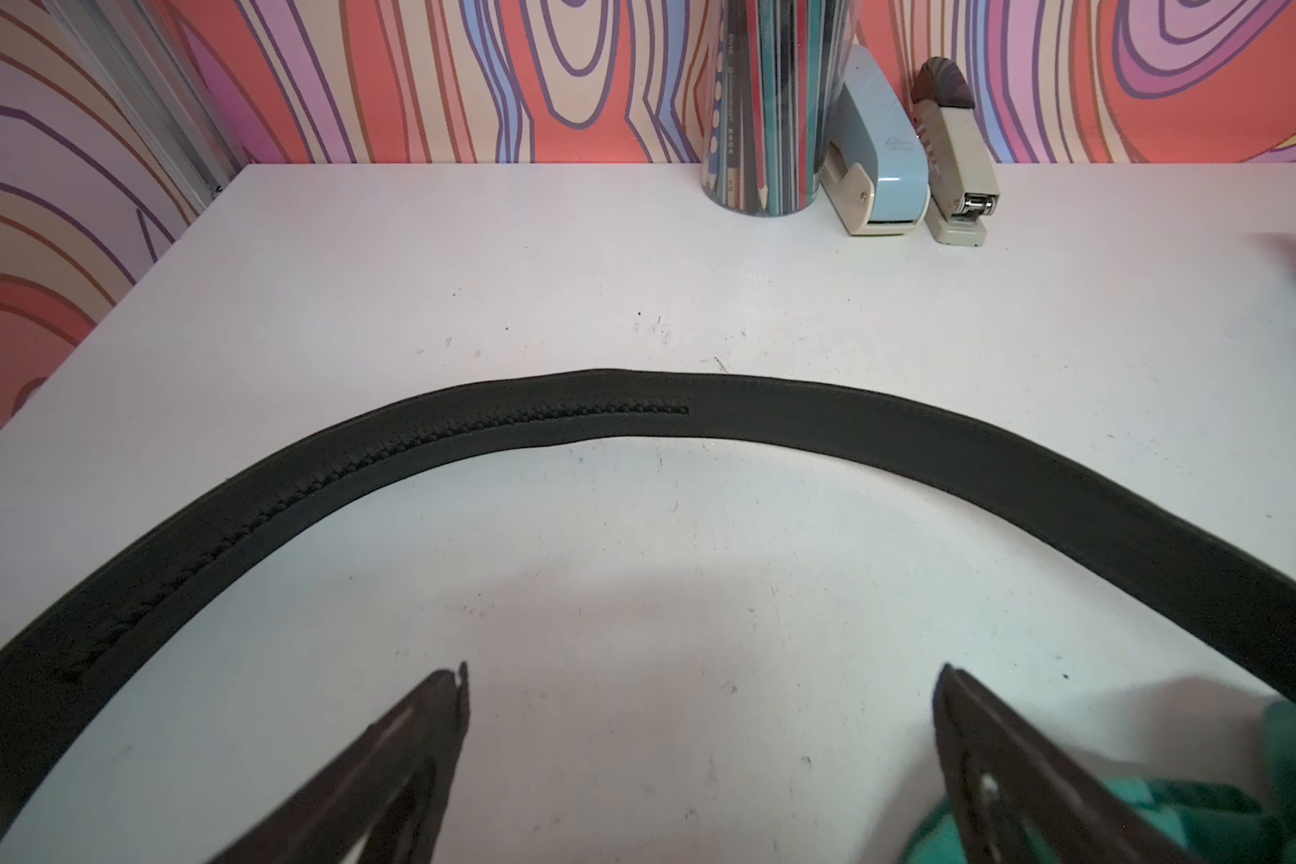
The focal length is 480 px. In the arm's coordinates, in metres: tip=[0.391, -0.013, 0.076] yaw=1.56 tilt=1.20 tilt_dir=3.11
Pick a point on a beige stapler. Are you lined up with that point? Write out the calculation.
Beige stapler: pixel (943, 100)
Going straight down, the gripper lands at: (680, 763)
Gap right in the picture ≈ 0.176 m
Gap up in the picture ≈ 0.366 m
Picture right, in the arm's axes = (cos(yaw), sin(yaw)) = (cos(1.56), sin(1.56)) = (0.011, 1.000)
Picture up, in the arm's axes = (-sin(yaw), cos(yaw)) = (-1.000, 0.011)
Move = gap right * picture right + gap up * picture up = 0.176 * (0.011, 1.000) + 0.366 * (-1.000, 0.011) = (-0.364, 0.180) m
Goal = tip + move = (0.391, -0.013) + (-0.364, 0.180) = (0.027, 0.167) m
Distance to move = sqrt((-0.364)^2 + 0.180^2) = 0.406 m
Lined up (within 0.02 m)? 0.406 >= 0.02, so no
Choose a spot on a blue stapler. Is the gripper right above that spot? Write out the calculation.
Blue stapler: pixel (875, 157)
Going straight down, the gripper lands at: (680, 763)
Gap right in the picture ≈ 0.109 m
Gap up in the picture ≈ 0.283 m
Picture right, in the arm's axes = (cos(yaw), sin(yaw)) = (cos(1.56), sin(1.56)) = (0.011, 1.000)
Picture up, in the arm's axes = (-sin(yaw), cos(yaw)) = (-1.000, 0.011)
Move = gap right * picture right + gap up * picture up = 0.109 * (0.011, 1.000) + 0.283 * (-1.000, 0.011) = (-0.282, 0.112) m
Goal = tip + move = (0.391, -0.013) + (-0.282, 0.112) = (0.109, 0.099) m
Distance to move = sqrt((-0.282)^2 + 0.112^2) = 0.303 m
Lined up (within 0.02 m)? 0.303 >= 0.02, so no
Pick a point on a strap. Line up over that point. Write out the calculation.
Strap: pixel (1255, 616)
Going straight down, the gripper lands at: (680, 763)
Gap right in the picture ≈ 0.169 m
Gap up in the picture ≈ 0.031 m
Picture right, in the arm's axes = (cos(yaw), sin(yaw)) = (cos(1.56), sin(1.56)) = (0.011, 1.000)
Picture up, in the arm's axes = (-sin(yaw), cos(yaw)) = (-1.000, 0.011)
Move = gap right * picture right + gap up * picture up = 0.169 * (0.011, 1.000) + 0.031 * (-1.000, 0.011) = (-0.029, 0.169) m
Goal = tip + move = (0.391, -0.013) + (-0.029, 0.169) = (0.362, 0.156) m
Distance to move = sqrt((-0.029)^2 + 0.169^2) = 0.171 m
Lined up to begin with (within 0.02 m)? 0.171 >= 0.02, so no
